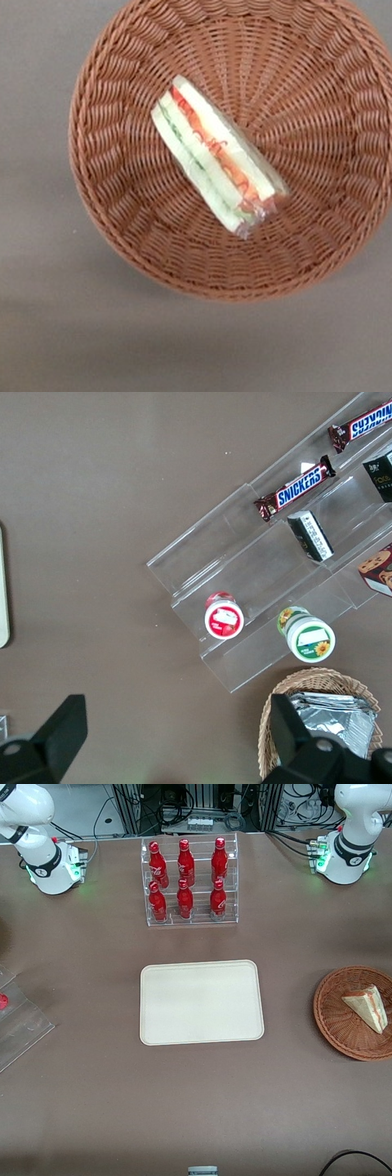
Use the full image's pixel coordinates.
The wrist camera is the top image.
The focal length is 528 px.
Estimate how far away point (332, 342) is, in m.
0.59
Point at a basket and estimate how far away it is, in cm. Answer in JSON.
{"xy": [335, 239], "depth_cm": 50.2}
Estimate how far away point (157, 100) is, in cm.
46.8
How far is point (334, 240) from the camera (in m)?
0.50
